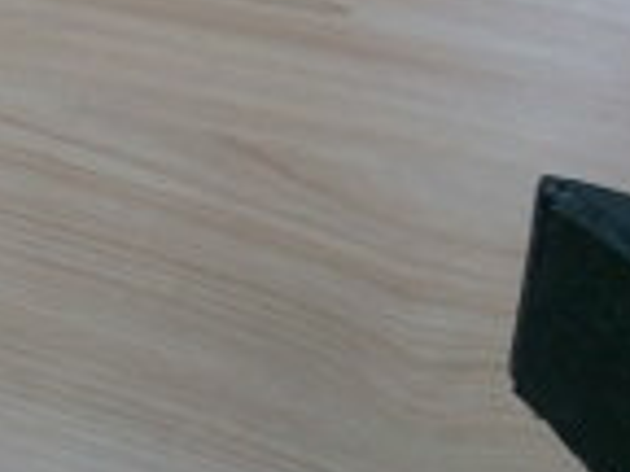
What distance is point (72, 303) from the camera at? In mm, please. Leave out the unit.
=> 194
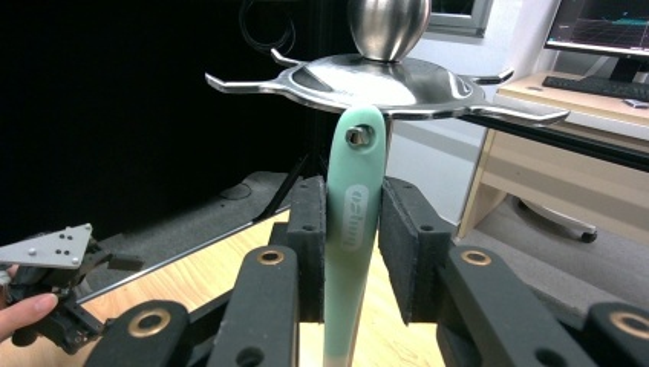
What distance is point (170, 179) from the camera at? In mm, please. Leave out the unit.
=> 1606
